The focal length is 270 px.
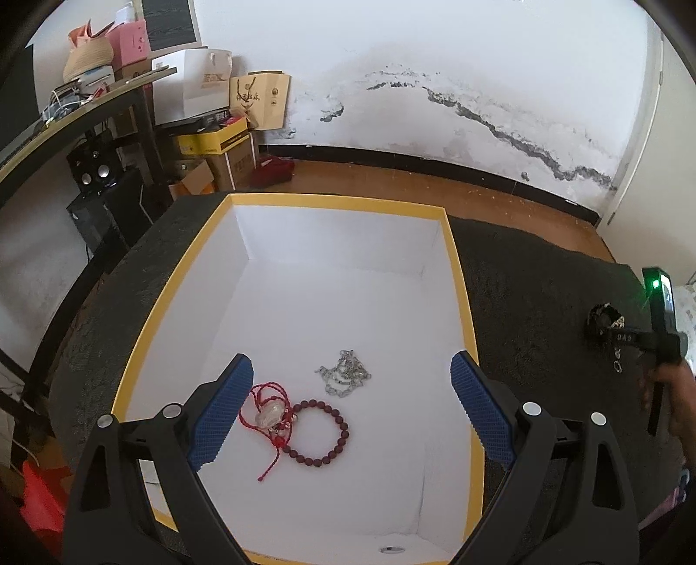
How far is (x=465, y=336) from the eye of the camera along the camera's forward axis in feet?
0.58

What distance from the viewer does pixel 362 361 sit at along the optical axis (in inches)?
10.39

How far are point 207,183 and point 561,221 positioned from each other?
2038 millimetres

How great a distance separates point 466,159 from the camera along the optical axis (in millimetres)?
1354

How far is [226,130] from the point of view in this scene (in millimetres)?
965

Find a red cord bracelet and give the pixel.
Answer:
(267, 413)

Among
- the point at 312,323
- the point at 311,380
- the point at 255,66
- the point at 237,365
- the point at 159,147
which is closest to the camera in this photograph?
the point at 237,365

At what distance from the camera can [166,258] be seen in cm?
35.3

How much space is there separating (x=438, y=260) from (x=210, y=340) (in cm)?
26.2

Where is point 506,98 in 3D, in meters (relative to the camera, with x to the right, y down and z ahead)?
(0.858, -1.002, 1.013)

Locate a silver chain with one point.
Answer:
[343,378]

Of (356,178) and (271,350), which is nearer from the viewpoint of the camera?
(271,350)

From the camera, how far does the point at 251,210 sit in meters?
0.29

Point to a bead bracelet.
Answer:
[319,434]

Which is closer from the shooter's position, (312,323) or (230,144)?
(312,323)

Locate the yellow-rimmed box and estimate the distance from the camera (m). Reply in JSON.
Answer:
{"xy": [456, 269], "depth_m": 0.211}

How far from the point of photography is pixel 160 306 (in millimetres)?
178

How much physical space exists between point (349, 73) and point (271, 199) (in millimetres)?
1318

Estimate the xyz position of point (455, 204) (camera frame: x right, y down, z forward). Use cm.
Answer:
(55.9, -41.0, 129.2)

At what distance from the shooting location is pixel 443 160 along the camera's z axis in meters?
1.40

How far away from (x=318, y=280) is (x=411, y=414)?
191 millimetres
